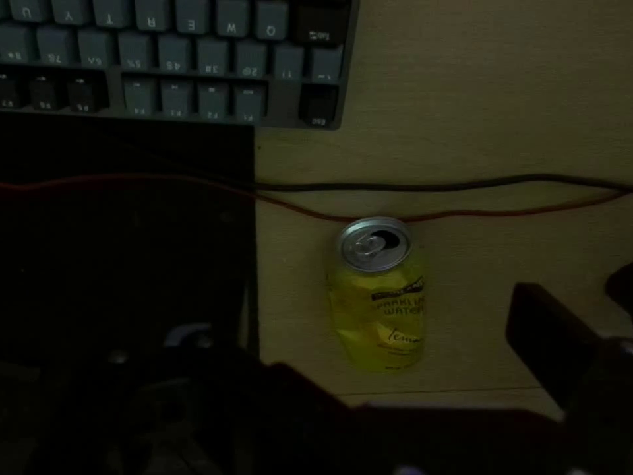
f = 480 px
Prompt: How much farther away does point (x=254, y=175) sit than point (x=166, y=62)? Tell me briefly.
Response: Taking point (x=166, y=62) as the reference, point (x=254, y=175) is farther away by 6.9 cm.

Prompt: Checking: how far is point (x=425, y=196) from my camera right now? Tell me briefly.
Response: From the lens, point (x=425, y=196) is about 35.2 cm away.

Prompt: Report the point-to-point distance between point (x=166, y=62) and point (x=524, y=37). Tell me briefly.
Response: Point (x=524, y=37) lies at a distance from point (x=166, y=62) of about 20.4 cm.

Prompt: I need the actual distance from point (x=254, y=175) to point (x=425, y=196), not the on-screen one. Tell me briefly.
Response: Measured in 3D, the distance from point (x=254, y=175) to point (x=425, y=196) is 12.4 cm.

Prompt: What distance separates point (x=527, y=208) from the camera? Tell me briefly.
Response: In camera coordinates, point (x=527, y=208) has a depth of 36.8 cm.

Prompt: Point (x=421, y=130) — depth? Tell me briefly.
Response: In this image, the depth of point (x=421, y=130) is roughly 31.8 cm.

